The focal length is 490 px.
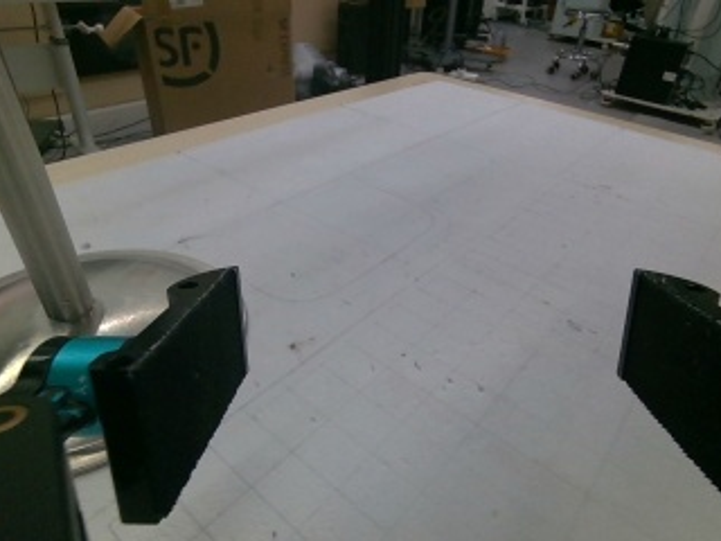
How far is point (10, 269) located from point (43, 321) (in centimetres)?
7.7

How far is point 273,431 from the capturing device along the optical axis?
0.645 feet

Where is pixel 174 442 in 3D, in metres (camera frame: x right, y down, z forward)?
(-0.029, 0.027, 0.077)

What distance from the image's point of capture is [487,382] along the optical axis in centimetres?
22.4

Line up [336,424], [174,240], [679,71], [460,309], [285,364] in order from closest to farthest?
[336,424]
[285,364]
[460,309]
[174,240]
[679,71]

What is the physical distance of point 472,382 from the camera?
0.734ft

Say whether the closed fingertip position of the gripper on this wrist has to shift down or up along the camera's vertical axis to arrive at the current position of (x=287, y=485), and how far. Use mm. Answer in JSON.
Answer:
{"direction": "down", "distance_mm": 70}

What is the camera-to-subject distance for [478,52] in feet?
11.099

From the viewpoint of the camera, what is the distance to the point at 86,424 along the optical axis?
0.246 ft

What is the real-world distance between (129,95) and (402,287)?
248.8 cm

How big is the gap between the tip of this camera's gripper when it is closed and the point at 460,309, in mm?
162

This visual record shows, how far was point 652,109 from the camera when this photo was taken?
2607 millimetres

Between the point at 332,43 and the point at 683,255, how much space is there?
2641mm

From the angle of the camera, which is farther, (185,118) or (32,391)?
(185,118)

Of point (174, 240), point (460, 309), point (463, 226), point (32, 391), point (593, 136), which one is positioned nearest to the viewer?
point (32, 391)

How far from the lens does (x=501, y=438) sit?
198mm

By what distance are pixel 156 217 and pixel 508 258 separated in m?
0.237

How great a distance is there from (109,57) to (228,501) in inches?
100.46

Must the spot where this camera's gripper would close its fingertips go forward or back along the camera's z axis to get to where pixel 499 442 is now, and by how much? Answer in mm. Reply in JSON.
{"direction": "forward", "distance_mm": 83}

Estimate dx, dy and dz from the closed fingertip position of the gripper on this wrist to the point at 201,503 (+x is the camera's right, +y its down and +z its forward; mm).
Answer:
(-70, 73, 57)

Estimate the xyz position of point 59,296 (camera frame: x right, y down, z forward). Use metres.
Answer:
(-0.129, 0.011, 0.216)

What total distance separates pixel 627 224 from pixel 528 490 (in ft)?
0.881

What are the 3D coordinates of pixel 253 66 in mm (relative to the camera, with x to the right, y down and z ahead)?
(-370, -709, 1716)

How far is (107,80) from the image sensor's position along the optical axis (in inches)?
89.61

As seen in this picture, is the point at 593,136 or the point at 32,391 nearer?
the point at 32,391

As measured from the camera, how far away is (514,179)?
1.424 feet

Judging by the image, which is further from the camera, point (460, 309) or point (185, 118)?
point (185, 118)
